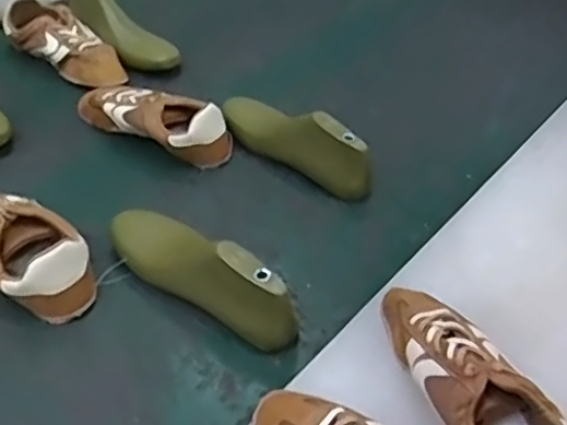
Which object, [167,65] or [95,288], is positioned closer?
[95,288]

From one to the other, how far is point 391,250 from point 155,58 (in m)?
0.512

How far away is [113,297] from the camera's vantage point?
754mm

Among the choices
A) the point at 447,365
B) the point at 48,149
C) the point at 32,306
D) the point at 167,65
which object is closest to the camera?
the point at 447,365

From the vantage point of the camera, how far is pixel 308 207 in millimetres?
873

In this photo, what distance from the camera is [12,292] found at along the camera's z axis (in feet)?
2.273

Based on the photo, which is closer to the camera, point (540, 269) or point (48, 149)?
point (540, 269)

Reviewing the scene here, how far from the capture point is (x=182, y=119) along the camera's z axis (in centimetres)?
93.8

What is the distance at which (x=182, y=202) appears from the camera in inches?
34.01

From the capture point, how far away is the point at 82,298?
73.0 centimetres

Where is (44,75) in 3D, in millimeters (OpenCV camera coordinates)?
(-376, -218, 1082)

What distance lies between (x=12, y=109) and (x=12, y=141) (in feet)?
0.295

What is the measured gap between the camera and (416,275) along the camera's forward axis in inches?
29.31

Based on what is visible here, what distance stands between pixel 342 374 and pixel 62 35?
709mm

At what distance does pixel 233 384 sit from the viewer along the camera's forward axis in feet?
2.219

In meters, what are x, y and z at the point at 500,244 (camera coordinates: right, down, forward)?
(0.261, 0.038, 0.785)

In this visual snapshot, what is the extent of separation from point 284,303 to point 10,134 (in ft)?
1.641

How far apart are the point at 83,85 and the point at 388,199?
50.3cm

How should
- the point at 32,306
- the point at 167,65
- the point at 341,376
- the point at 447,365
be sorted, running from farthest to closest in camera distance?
the point at 167,65 > the point at 32,306 > the point at 341,376 > the point at 447,365

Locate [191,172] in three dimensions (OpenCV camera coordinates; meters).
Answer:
(-0.121, -0.055, 0.907)

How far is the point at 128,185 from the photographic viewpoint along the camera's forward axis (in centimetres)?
88.0

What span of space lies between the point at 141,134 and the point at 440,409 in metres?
0.552
